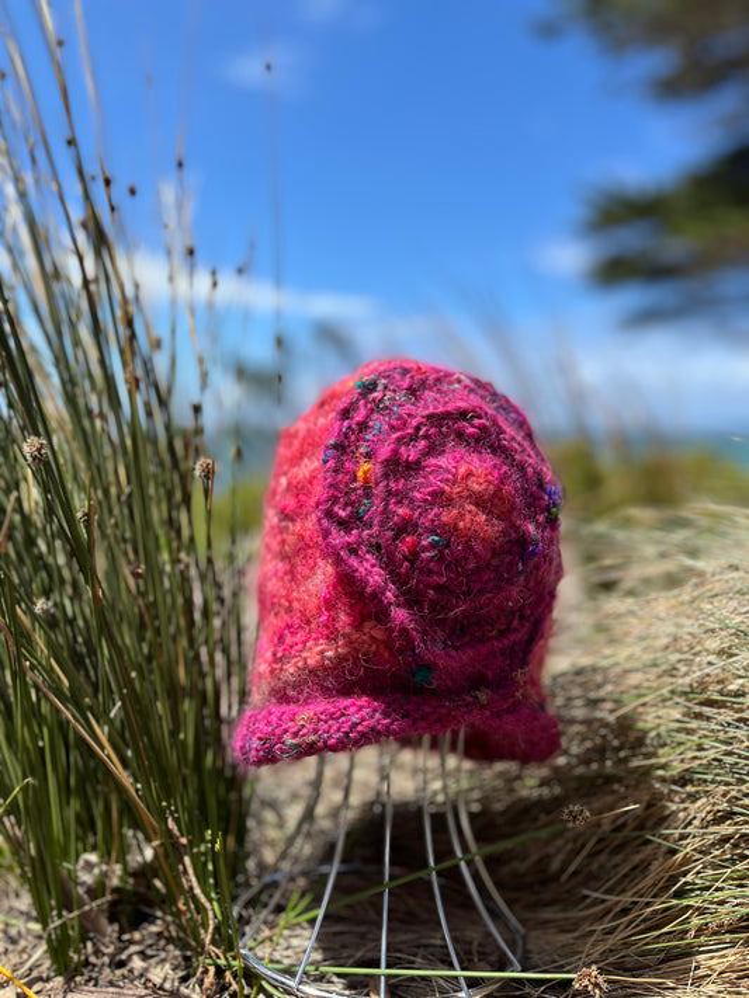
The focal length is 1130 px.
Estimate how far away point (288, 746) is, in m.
0.71
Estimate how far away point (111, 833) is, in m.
0.84
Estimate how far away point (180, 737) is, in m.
0.81
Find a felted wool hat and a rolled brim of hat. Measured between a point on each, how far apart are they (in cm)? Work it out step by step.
Felted wool hat: pixel (406, 573), depth ≈ 71.0 cm
Rolled brim of hat: pixel (398, 723), depth ≈ 71.2 cm
Gap in the image plane ≈ 9.5 cm
Depth gap = 71.2 − 71.0 = 0.2 cm
Distance = √(gap in the image plane² + depth gap²) = √(9.5² + 0.2²) = 9.5 cm
